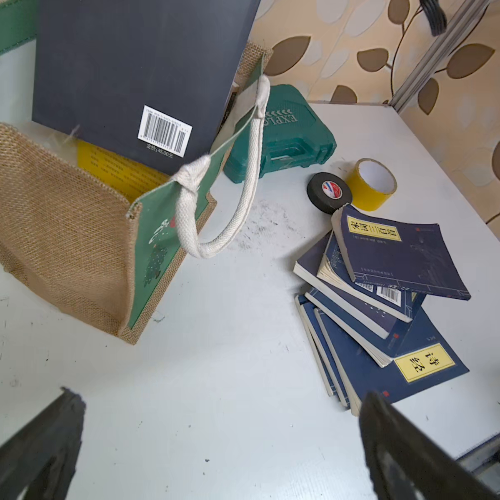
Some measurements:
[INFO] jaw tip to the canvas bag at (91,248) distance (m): 0.141
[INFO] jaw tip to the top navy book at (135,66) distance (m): 0.246
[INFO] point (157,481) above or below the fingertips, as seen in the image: below
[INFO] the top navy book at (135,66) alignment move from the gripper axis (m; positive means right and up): -0.071, 0.110
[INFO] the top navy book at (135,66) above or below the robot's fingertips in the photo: above
